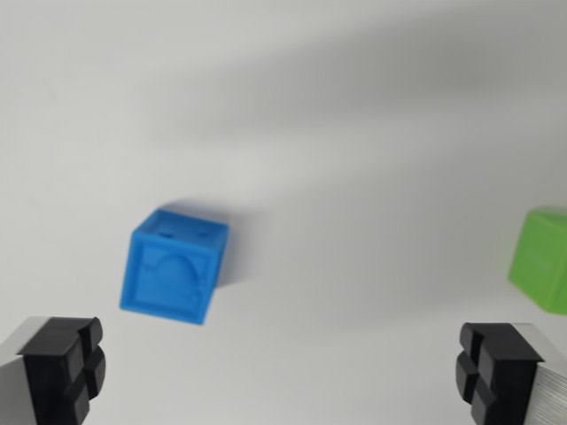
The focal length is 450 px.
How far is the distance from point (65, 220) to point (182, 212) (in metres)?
0.08

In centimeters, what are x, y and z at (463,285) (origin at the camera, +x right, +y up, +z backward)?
(13.1, -5.4, -34.1)

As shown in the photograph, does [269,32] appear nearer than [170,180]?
Yes

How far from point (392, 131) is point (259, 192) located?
0.10m

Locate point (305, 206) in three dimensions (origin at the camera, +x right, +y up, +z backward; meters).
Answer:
(0.010, 0.005, -0.322)

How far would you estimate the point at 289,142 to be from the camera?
12.14 inches

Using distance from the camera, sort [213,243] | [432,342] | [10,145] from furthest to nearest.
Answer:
[432,342] > [10,145] > [213,243]

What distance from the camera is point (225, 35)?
0.29 meters

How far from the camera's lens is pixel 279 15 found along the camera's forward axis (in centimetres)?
28.6

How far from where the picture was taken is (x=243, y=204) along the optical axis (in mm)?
321

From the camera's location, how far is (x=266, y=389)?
36.3cm

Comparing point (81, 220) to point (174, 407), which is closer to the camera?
point (81, 220)

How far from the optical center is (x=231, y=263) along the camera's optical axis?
0.33 meters

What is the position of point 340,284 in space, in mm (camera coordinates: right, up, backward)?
(38, -54, -339)

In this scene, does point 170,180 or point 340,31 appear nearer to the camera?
point 340,31

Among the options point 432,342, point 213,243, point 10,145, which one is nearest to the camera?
point 213,243

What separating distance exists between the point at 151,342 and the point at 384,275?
0.19 meters

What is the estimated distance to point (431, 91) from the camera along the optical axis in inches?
11.84

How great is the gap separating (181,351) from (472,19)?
1.031 ft

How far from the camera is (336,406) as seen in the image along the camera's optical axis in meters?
0.37

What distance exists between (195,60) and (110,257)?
153 mm

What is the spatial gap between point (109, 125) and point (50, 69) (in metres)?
0.05

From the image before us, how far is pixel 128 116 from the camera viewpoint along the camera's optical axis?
0.30 m
